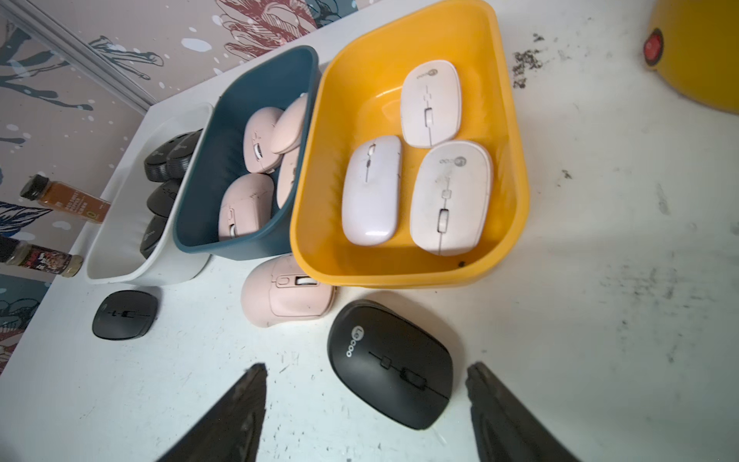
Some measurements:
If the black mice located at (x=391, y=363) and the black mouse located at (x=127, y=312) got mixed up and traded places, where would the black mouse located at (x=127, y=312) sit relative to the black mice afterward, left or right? right
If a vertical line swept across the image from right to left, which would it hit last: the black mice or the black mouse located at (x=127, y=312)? the black mouse
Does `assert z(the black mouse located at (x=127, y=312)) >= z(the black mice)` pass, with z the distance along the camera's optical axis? yes
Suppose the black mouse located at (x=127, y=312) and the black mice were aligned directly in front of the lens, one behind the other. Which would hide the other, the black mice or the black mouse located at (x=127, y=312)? the black mice
